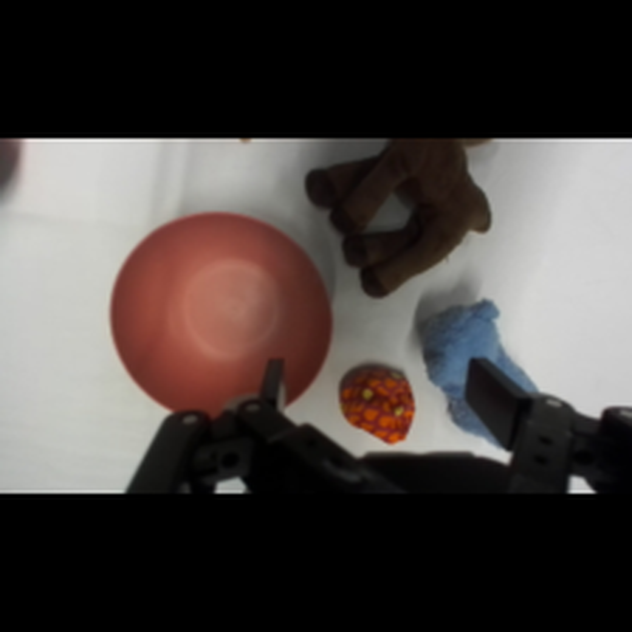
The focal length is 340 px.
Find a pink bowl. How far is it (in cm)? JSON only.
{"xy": [201, 308], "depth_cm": 32.8}
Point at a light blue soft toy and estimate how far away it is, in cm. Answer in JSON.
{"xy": [455, 337], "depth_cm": 27.5}
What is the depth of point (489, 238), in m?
0.328
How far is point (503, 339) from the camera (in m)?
0.355
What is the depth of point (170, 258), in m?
0.287
